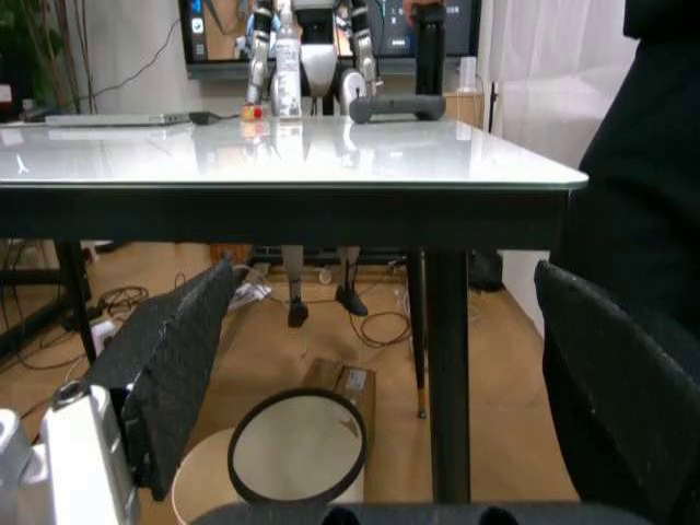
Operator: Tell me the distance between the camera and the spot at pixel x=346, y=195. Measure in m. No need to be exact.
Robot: I'd estimate 0.3 m.
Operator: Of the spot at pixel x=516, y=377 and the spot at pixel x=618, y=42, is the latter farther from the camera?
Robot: No
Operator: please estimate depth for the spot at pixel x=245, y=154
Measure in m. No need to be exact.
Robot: It's 0.4 m away.
